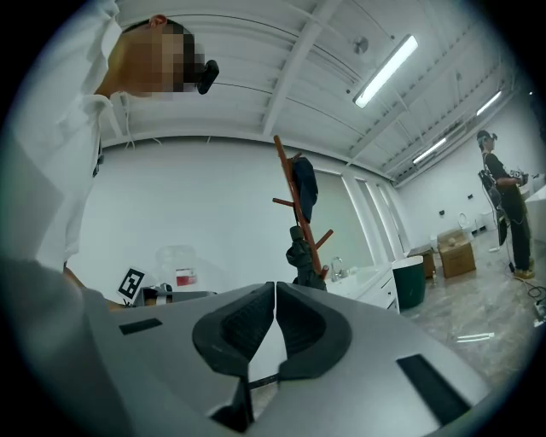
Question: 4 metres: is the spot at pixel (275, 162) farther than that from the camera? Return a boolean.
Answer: False

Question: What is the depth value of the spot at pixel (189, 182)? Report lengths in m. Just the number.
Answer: 1.17

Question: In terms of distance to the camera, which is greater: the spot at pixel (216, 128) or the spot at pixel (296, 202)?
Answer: spot at pixel (216, 128)

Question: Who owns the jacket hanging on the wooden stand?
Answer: I can't tell from the photo who owns it.

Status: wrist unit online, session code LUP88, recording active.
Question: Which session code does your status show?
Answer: LUP88

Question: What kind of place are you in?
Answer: A white-walled indoor workspace

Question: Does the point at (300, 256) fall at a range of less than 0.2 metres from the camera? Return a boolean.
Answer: False

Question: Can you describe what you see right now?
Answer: I see a grey surface beyond my dark gripper jaws, a person in white leaning in on the left, a wooden coat stand with dark items hanging on it, and another person standing near cardboard boxes on the right.

